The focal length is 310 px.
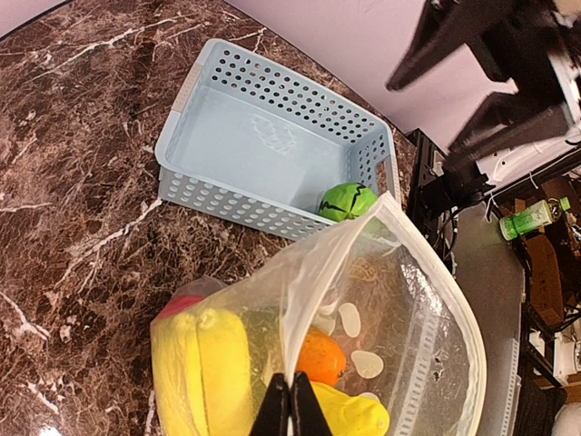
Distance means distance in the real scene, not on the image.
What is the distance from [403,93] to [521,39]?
0.578 metres

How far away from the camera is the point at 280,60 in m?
0.523

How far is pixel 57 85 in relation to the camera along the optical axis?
0.305 meters

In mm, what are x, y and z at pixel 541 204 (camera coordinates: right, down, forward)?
(652, -37, 597)

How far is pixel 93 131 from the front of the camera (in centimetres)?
31.2

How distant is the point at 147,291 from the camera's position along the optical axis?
0.285 meters

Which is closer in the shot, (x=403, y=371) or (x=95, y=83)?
(x=403, y=371)

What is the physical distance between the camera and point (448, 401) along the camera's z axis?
0.505 feet

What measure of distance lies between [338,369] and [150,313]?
0.184m

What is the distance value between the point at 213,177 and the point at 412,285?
0.265 m

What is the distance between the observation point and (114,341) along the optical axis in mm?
251

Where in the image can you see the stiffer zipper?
(454, 300)

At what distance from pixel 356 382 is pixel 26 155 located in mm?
397

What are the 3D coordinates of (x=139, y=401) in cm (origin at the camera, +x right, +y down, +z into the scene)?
(-13.6, 17.2, 23.9)

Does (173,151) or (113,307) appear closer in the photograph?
(113,307)

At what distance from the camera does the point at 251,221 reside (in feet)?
1.125

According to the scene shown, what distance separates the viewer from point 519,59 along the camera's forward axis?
0.392 ft

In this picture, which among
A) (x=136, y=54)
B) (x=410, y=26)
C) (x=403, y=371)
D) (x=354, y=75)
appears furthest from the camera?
(x=354, y=75)
